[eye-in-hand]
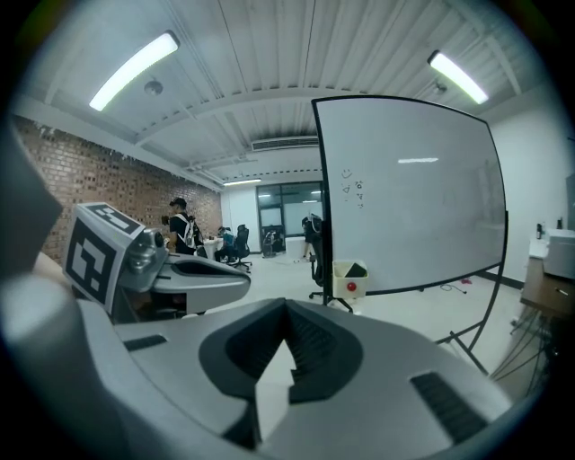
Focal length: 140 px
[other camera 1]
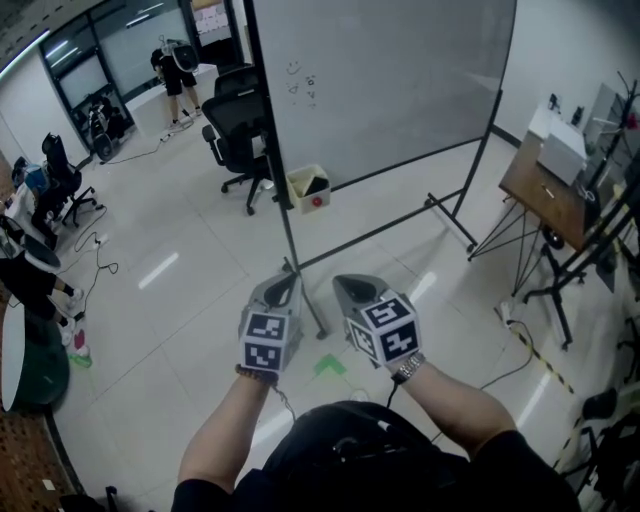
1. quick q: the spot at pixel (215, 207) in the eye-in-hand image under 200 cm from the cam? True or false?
false
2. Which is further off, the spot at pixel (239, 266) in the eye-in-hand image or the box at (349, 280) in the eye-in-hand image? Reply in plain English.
Seen from the camera, of the spot at pixel (239, 266) in the eye-in-hand image and the box at (349, 280) in the eye-in-hand image the further one is the spot at pixel (239, 266) in the eye-in-hand image.
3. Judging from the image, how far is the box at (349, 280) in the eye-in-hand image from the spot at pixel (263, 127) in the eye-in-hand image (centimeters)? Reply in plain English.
As the crow flies, the box at (349, 280) in the eye-in-hand image to the spot at pixel (263, 127) in the eye-in-hand image is 271 cm.
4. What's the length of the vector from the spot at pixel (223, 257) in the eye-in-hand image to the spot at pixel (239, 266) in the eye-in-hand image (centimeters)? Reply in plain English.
A straight line from the spot at pixel (223, 257) in the eye-in-hand image to the spot at pixel (239, 266) in the eye-in-hand image would be 47 cm long.
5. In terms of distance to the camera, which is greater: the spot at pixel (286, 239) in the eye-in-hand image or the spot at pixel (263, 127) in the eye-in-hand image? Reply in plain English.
Given the spot at pixel (286, 239) in the eye-in-hand image and the spot at pixel (263, 127) in the eye-in-hand image, the farther one from the lens is the spot at pixel (286, 239) in the eye-in-hand image.
